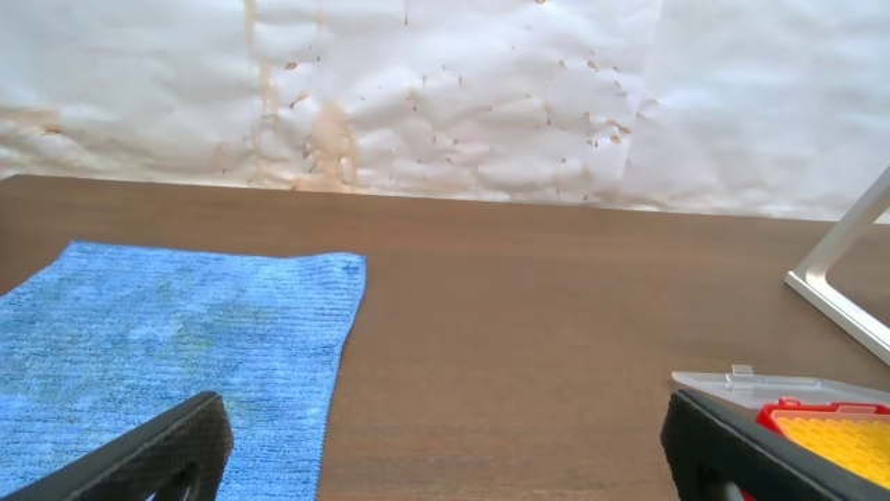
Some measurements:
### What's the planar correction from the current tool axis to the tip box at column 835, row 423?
right by 21.6 cm; down by 12.3 cm

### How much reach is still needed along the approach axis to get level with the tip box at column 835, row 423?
approximately 12.4 cm

